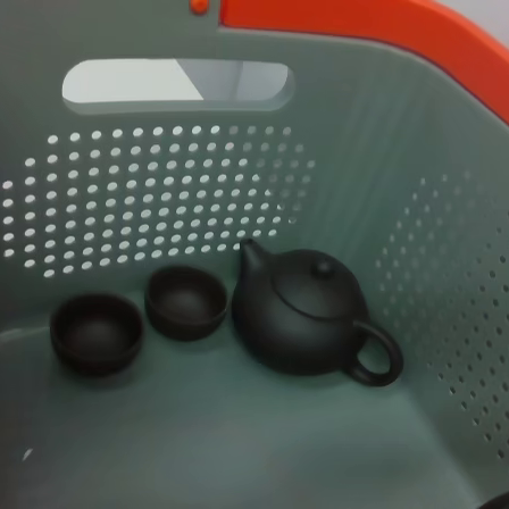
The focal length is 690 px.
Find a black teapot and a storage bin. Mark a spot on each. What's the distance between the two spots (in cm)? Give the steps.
Black teapot: pixel (298, 306), depth ≈ 38.9 cm
Storage bin: pixel (414, 156), depth ≈ 38.7 cm
Gap in the image plane ≈ 10.6 cm
Depth gap = 38.9 - 38.7 = 0.2 cm
Straight-line distance = √(gap in the image plane² + depth gap²) = √(10.6² + 0.2²) = 10.6 cm
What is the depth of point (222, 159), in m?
0.369
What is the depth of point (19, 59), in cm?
28.1
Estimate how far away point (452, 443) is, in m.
0.396
